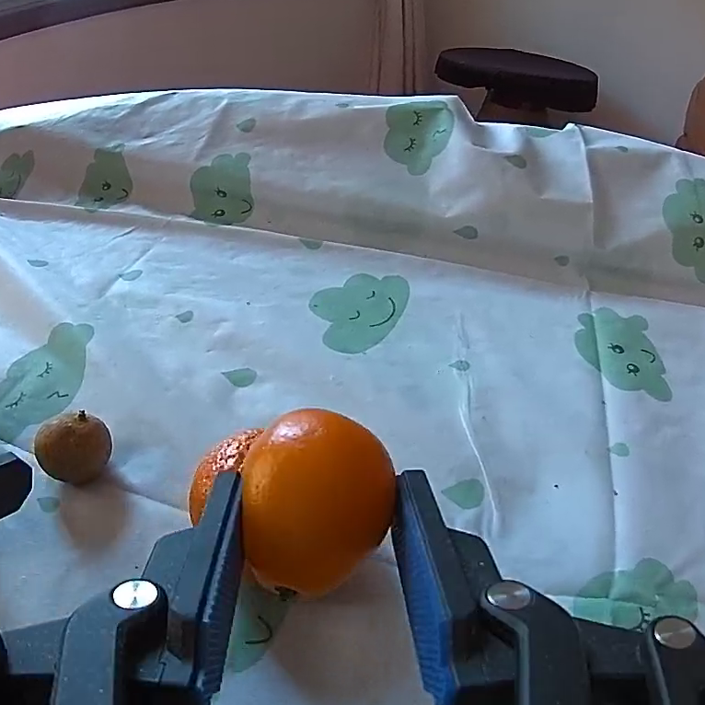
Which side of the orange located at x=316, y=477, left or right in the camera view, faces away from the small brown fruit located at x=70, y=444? right
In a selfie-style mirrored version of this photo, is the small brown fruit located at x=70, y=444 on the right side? yes
